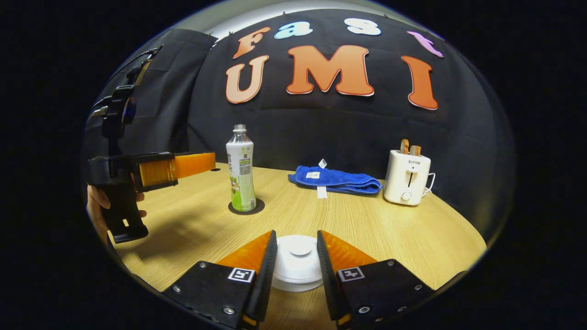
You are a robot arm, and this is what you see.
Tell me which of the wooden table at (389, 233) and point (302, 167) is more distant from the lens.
Point (302, 167).
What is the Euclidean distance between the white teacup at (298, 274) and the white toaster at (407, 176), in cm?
37.0 centimeters.
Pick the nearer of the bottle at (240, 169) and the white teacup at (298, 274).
The white teacup.
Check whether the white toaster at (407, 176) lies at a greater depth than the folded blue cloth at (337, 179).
No.
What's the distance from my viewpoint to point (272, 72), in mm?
552 millimeters.
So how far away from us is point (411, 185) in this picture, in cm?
29.8 centimeters.
